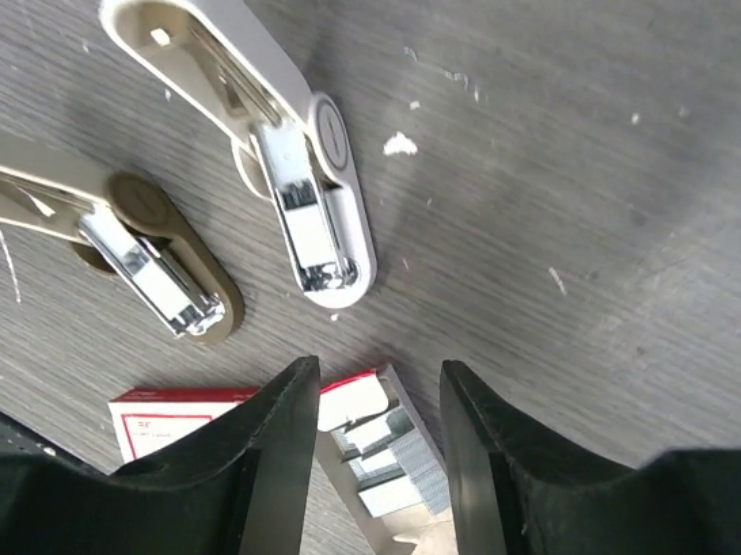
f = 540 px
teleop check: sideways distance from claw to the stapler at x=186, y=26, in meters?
For the stapler at x=186, y=26: 0.040 meters to the left.
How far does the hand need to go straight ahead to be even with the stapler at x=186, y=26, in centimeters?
Approx. 3.6 centimeters.
